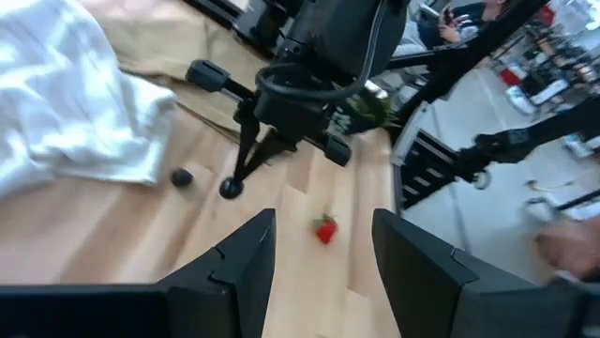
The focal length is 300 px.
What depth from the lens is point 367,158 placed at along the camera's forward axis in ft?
2.10

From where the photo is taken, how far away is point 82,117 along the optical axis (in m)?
0.34

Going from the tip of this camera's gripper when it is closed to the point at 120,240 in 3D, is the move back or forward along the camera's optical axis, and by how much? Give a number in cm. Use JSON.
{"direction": "forward", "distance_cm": 20.1}

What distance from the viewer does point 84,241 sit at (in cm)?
29.3

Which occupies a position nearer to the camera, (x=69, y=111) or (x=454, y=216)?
(x=69, y=111)

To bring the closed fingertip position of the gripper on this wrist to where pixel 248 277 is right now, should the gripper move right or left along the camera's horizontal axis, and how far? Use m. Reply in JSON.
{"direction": "left", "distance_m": 0.022}

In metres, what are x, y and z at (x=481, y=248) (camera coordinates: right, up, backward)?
(1.550, -0.661, -2.602)

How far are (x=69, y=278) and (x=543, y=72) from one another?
5916 millimetres

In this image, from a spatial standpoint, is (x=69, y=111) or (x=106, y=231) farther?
(x=69, y=111)

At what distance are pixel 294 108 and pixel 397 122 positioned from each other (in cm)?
52.2

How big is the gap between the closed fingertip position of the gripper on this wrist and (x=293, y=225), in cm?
33.5

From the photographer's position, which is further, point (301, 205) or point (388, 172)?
point (388, 172)

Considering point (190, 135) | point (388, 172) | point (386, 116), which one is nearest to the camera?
point (190, 135)

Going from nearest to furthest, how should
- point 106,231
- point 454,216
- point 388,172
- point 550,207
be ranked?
point 106,231, point 388,172, point 454,216, point 550,207

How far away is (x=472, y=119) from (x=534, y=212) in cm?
137.3

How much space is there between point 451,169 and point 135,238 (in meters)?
0.76

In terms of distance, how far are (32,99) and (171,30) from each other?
0.29 metres

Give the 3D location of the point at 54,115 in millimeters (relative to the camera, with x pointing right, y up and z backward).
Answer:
(-259, 59, -316)

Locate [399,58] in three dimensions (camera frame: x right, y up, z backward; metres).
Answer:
(0.201, 0.232, -0.621)

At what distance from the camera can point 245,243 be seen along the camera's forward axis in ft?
0.25

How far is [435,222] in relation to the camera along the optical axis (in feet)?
7.99

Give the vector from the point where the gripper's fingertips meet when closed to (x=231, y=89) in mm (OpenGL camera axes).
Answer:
(-76, 96, -174)

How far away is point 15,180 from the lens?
0.881ft

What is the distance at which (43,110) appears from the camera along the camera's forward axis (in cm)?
30.5

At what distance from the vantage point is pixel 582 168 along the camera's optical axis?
467.7cm

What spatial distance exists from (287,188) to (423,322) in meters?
0.40

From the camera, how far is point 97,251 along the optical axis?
0.967 ft
